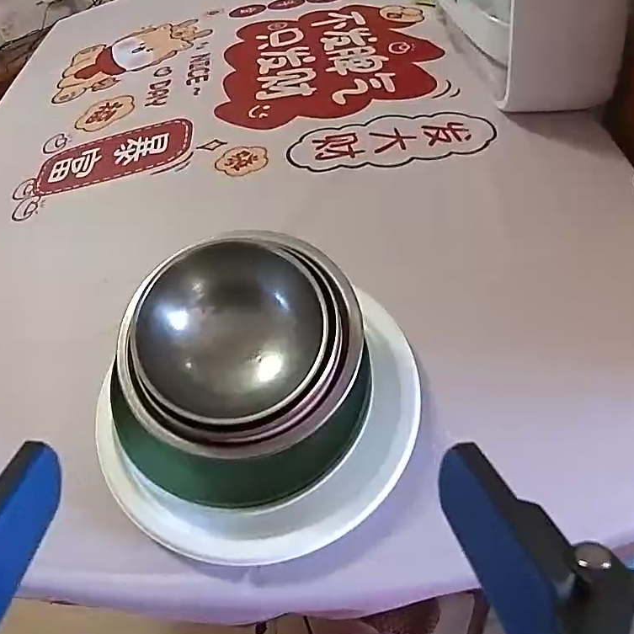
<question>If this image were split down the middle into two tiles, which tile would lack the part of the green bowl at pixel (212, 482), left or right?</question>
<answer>right</answer>
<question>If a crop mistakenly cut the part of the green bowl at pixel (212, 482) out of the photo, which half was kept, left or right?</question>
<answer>right</answer>
